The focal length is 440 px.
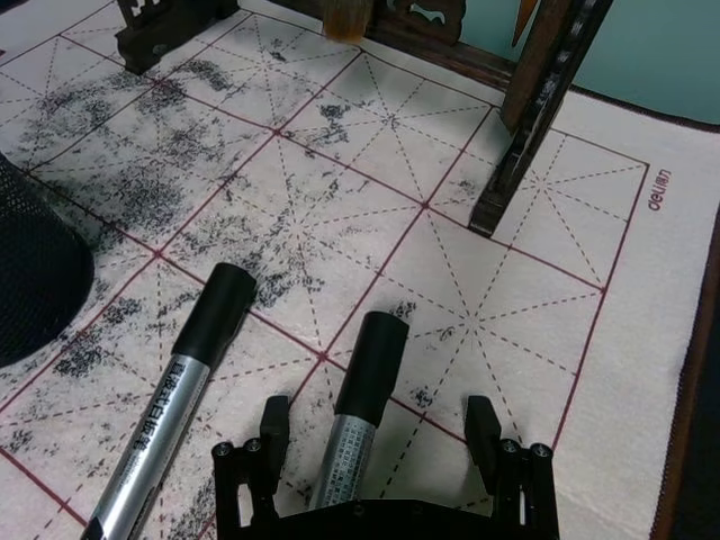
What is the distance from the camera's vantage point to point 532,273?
21.8 cm

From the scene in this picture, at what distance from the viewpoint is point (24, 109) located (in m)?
0.273

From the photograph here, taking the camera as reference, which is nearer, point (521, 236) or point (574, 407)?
point (574, 407)

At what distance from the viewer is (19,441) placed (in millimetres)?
173

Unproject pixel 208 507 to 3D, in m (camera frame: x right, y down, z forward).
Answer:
(-0.055, 0.088, 0.163)

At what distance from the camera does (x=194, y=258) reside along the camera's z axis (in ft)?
0.718

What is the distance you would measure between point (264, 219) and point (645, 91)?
10.09 inches

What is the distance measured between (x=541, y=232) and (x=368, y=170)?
0.325 ft

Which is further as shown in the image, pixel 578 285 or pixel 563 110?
pixel 563 110

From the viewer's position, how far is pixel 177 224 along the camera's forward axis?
229 millimetres

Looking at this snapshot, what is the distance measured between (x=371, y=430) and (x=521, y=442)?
0.201 ft

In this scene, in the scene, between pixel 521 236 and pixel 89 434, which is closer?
pixel 89 434

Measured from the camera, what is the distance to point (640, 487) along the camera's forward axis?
16.8 centimetres

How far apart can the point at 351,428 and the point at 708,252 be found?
20.3cm

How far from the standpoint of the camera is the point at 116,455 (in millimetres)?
172

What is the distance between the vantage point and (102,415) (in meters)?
0.179

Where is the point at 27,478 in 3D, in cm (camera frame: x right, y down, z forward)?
(-12.5, 7.9, 16.7)
